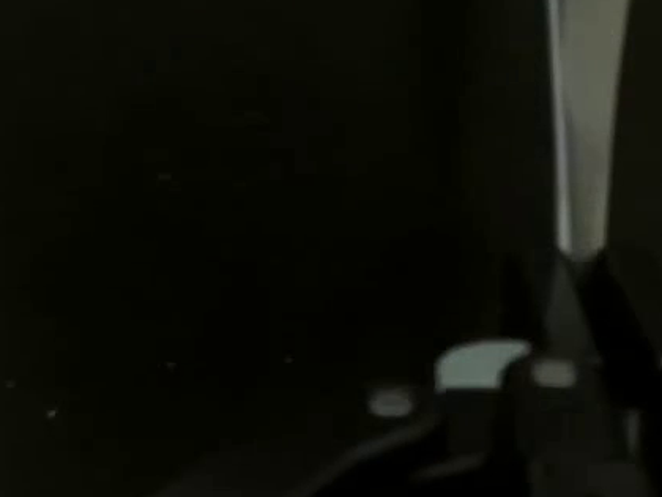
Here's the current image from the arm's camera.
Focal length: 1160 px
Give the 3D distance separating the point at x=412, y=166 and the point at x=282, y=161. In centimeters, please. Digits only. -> 2.2
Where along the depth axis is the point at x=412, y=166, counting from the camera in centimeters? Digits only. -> 19.8
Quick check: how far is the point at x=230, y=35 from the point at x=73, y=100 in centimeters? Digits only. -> 2.8
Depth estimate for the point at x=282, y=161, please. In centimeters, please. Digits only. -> 19.4
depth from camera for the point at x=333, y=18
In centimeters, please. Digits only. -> 19.4
